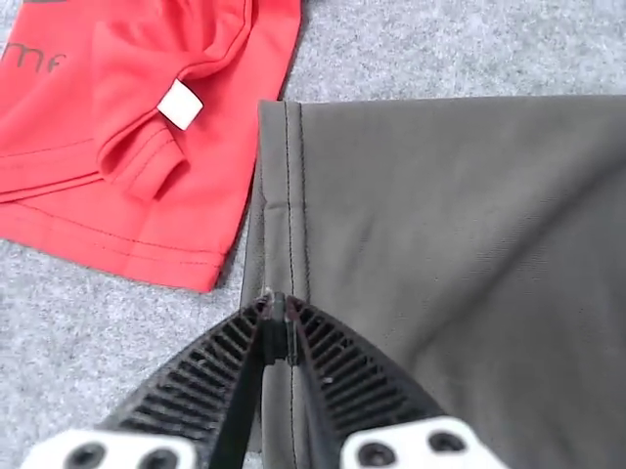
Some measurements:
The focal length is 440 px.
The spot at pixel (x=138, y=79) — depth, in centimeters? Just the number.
19.6
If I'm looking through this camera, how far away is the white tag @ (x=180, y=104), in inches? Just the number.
7.8
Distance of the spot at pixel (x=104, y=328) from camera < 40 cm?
Yes.
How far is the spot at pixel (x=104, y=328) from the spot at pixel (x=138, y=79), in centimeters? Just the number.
11.2
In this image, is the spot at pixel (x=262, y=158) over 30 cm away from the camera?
No.
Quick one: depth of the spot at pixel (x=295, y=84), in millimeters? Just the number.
211
